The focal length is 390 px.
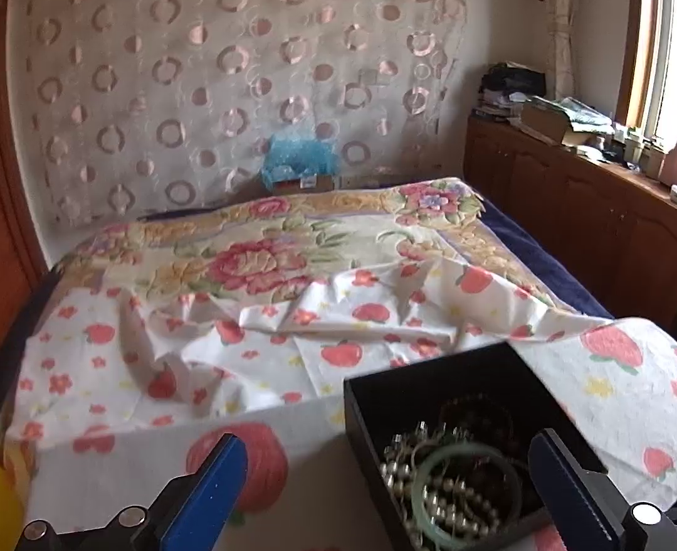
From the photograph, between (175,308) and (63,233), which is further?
(63,233)

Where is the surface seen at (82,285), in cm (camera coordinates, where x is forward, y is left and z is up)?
(87.8, 69.6, 0.1)

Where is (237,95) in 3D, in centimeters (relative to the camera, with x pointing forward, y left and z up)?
(169.6, 50.9, 88.4)

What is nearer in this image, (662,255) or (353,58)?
(662,255)

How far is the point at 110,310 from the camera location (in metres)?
0.81

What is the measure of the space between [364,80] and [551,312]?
159.9cm

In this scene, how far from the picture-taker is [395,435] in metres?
0.26

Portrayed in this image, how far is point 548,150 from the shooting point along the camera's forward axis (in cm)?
149.1

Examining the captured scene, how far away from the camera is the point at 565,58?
1.53 metres

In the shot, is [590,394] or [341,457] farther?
[590,394]

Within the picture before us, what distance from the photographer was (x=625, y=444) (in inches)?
8.97

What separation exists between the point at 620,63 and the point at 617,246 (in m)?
1.01

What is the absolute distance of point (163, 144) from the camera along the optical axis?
169.4 cm

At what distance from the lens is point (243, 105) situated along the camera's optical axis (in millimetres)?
1733

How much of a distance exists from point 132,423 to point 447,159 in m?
2.07

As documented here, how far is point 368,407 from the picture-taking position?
245 mm

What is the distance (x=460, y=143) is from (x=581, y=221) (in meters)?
0.95
